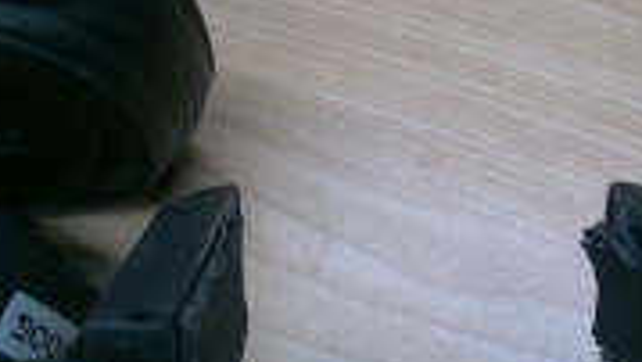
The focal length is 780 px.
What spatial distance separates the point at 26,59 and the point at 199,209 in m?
0.048

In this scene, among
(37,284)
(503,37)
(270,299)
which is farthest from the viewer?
(503,37)

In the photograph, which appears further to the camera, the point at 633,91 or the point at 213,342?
the point at 633,91

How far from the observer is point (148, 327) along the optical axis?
0.070 meters

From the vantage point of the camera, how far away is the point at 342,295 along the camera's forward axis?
15.6 centimetres

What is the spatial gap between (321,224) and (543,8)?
3.23 inches

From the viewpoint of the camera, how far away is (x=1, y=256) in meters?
0.114

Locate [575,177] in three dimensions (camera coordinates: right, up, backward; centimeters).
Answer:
(5.5, 0.1, -16.5)

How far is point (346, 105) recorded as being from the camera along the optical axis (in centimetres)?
18.5

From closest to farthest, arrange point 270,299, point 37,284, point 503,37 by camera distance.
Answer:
point 37,284
point 270,299
point 503,37

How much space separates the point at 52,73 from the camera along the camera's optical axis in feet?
0.419

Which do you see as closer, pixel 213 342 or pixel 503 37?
pixel 213 342

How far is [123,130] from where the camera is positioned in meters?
0.142

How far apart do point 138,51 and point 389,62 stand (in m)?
0.075

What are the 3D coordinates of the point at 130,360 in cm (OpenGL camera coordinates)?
(-1.7, -1.6, -7.0)

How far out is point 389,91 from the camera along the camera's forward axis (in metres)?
0.186

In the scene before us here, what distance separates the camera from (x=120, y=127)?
0.141m

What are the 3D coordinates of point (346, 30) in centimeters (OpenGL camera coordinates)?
(0.7, 3.8, -20.0)

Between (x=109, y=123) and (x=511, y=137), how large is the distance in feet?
0.284

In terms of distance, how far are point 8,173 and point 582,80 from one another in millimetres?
127

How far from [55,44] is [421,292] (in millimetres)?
81

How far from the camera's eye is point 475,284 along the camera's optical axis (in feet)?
0.504
